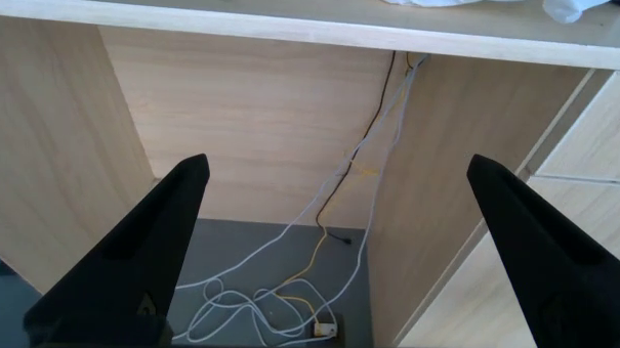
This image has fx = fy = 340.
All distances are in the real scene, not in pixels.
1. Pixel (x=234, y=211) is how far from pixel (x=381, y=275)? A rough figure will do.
roughly 584 mm
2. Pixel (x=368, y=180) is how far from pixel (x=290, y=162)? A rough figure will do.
roughly 260 mm
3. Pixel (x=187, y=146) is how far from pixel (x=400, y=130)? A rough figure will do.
roughly 637 mm
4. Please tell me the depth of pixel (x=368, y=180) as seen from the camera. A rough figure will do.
roughly 1117 mm
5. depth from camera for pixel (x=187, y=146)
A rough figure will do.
roughly 1066 mm
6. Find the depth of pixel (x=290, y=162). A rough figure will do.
roughly 1092 mm
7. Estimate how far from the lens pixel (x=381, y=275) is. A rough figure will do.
roughly 1022 mm
